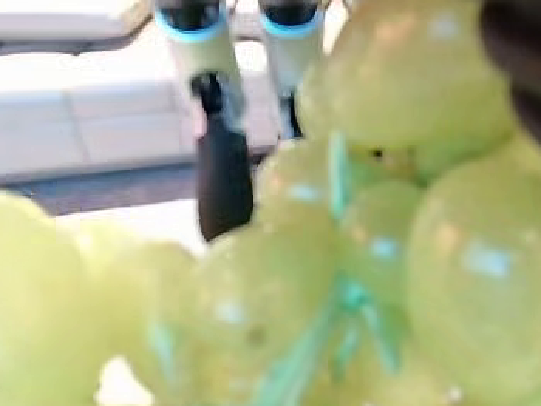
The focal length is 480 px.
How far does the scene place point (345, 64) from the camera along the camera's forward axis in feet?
0.25

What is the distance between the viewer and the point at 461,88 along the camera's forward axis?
0.214ft

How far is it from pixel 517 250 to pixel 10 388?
7.2 cm

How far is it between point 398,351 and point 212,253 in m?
0.04

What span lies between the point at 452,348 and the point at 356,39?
4.9 centimetres

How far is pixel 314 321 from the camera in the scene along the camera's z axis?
7.9 cm

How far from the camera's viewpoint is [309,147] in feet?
0.31

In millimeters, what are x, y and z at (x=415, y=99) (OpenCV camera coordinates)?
(22, -15, 70)

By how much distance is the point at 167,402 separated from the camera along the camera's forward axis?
8.1 cm

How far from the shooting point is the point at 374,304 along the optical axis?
0.265ft

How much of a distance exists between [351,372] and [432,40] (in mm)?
59

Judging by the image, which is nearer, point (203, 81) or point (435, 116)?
point (435, 116)

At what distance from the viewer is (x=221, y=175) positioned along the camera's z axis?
0.12 meters

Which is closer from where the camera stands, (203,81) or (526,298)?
(526,298)

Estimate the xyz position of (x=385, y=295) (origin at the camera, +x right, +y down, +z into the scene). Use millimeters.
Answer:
(19, 15, 77)

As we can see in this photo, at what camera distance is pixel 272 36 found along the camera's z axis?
124 millimetres

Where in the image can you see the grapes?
[421, 272]

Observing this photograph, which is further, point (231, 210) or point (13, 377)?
point (231, 210)
